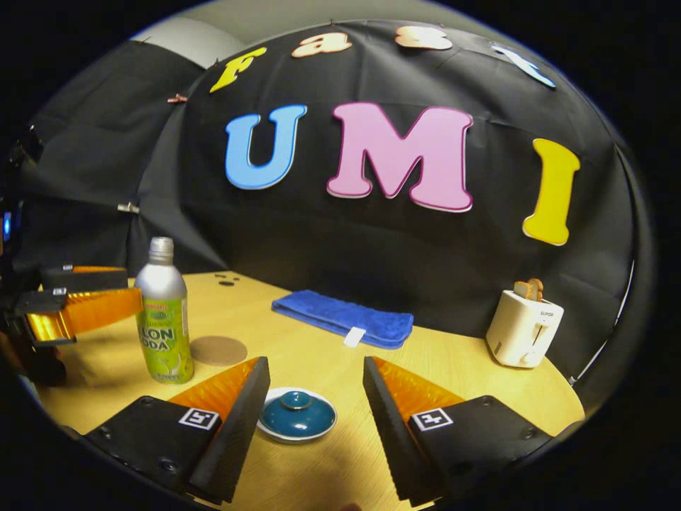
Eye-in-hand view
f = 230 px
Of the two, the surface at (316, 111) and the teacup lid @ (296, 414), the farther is the surface at (316, 111).
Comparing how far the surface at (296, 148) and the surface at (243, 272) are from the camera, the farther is the surface at (243, 272).
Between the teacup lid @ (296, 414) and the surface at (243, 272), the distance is 72.6 cm.
